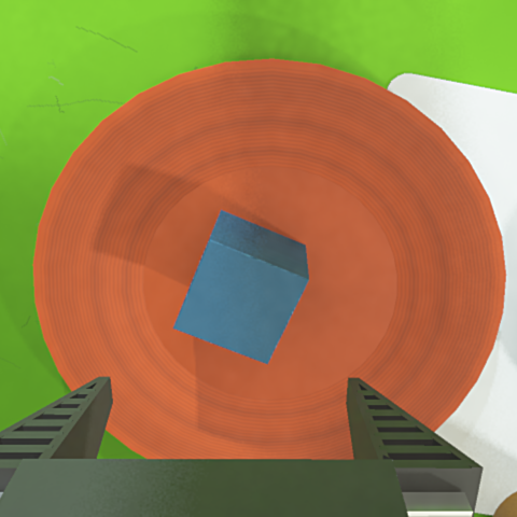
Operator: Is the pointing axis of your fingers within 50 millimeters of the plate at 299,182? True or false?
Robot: true
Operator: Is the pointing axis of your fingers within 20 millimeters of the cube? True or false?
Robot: true
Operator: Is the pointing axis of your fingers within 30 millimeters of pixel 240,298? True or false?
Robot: true
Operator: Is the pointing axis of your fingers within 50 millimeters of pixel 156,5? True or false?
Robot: false
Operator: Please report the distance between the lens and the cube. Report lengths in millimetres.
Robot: 243
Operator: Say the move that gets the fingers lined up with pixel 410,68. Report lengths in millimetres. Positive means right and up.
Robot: [77, 79]
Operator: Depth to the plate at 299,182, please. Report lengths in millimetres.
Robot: 273
